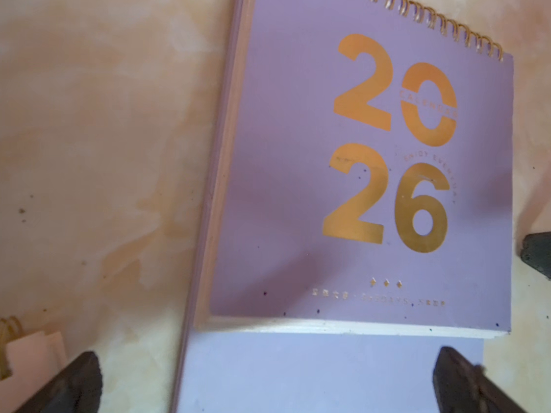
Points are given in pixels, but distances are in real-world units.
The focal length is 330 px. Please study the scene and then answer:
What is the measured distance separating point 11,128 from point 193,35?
2.68 inches

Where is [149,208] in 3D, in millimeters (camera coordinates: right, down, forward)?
(-45, 1, 115)

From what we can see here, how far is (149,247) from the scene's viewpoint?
11.6 cm

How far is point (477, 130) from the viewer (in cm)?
16.2

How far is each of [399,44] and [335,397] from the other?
0.476 feet

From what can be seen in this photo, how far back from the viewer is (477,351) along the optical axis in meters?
0.181

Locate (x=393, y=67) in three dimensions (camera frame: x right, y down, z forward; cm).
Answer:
(5.1, -5.7, 14.0)

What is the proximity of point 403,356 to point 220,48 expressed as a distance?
152mm

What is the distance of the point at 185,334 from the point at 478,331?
0.131m

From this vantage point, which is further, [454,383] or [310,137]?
[310,137]

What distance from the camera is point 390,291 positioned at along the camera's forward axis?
0.138m

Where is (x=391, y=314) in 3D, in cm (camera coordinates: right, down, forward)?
(4.7, 4.0, 13.8)

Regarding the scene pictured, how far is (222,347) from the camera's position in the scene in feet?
0.414

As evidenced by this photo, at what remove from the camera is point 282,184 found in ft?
0.392

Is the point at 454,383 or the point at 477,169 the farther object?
the point at 477,169

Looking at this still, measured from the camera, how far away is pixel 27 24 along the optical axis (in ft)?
0.325

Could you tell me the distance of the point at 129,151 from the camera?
11.2 cm

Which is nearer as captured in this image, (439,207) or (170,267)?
(170,267)

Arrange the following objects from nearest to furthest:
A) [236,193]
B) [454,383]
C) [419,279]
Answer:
[454,383] < [236,193] < [419,279]

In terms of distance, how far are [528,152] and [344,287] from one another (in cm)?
15.7

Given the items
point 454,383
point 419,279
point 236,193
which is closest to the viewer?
point 454,383

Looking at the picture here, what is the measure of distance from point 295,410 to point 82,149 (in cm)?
12.3

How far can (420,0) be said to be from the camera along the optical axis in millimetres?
166
